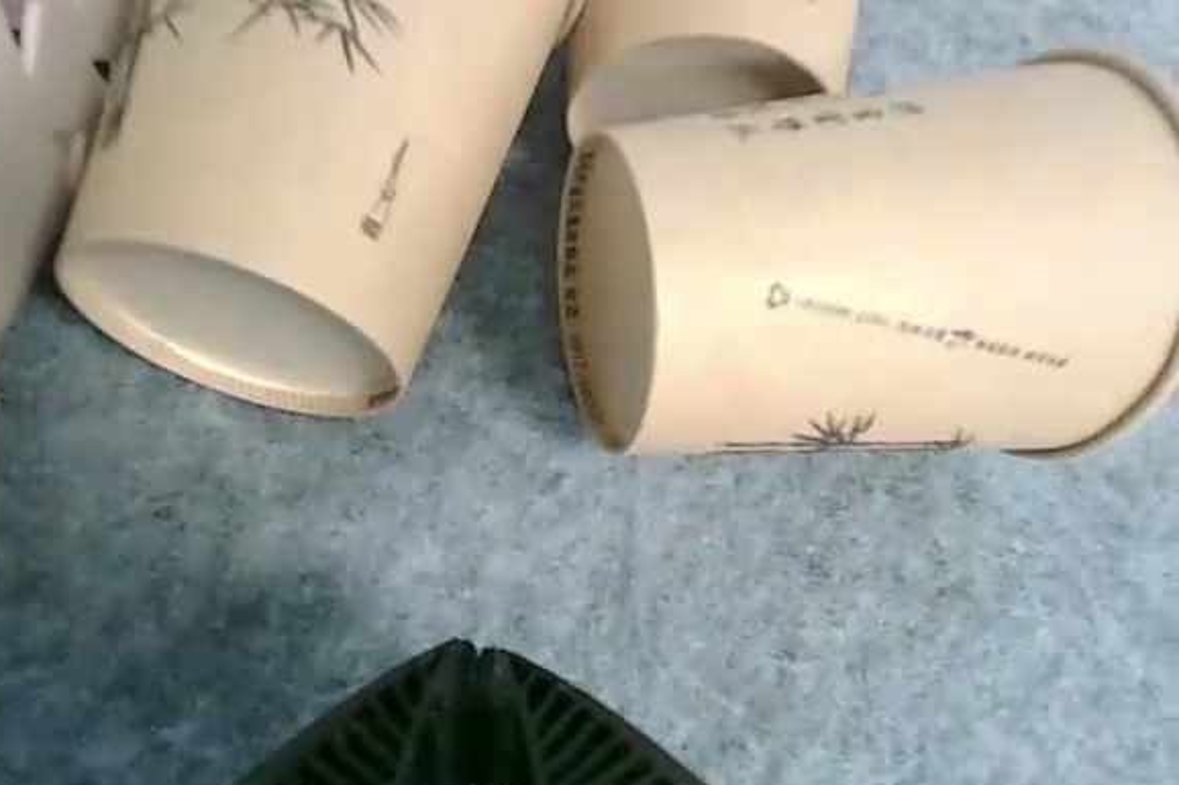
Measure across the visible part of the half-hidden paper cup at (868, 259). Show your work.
True size: about 5.5 cm
Opposite edges: (868, 98), (868, 447)
Size in pixels = 447 - 98 = 349 px
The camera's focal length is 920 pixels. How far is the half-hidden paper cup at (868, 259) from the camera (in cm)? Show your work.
Distance = focal length * true size / size in pixels = 920 * 5.5 / 349 = 14.5 cm
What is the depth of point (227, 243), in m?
0.12
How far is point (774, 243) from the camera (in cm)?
13.2
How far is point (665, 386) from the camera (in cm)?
13.7
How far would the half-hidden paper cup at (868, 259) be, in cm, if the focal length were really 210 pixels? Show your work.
Distance = focal length * true size / size in pixels = 210 * 5.5 / 349 = 3.3 cm
